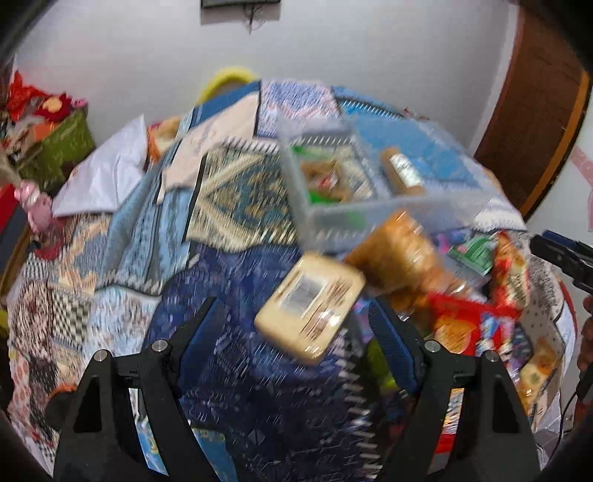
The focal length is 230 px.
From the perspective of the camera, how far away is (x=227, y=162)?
12.34 inches

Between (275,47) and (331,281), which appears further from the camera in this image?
(275,47)

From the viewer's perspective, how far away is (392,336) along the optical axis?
3.12 inches

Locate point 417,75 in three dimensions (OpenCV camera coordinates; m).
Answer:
(0.823, -1.118, 1.086)

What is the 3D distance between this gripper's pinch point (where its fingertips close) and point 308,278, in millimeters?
37

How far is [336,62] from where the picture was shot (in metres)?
1.02

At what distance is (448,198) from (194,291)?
0.25 metres

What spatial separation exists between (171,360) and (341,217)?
15.3 centimetres

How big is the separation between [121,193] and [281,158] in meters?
0.52

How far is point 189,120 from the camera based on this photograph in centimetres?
51.8

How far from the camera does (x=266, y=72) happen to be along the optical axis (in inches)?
40.10

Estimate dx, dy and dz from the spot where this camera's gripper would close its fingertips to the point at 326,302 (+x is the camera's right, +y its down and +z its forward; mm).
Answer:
(20, 9, 22)

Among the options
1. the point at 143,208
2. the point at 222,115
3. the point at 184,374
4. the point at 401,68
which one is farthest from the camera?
the point at 401,68

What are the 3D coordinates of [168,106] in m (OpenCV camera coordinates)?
(-0.760, -0.784, 1.021)

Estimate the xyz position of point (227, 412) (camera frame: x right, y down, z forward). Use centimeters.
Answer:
(-4.9, 12.2, 12.1)

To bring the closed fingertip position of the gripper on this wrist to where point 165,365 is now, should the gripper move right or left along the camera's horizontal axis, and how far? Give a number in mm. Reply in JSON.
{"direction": "left", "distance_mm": 45}

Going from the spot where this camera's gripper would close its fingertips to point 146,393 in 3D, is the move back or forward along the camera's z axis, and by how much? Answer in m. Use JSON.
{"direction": "back", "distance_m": 0.086}

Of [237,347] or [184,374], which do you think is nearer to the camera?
[184,374]

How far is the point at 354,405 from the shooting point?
0.13 m

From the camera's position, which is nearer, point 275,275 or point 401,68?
point 275,275

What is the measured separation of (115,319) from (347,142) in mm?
411

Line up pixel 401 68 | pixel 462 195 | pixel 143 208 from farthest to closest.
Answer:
pixel 401 68 → pixel 143 208 → pixel 462 195

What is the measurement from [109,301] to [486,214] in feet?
1.75

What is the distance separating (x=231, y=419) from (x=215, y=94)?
1379 millimetres

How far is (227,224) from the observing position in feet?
0.87

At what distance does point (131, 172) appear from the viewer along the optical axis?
534 mm

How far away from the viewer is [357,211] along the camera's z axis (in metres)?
0.18
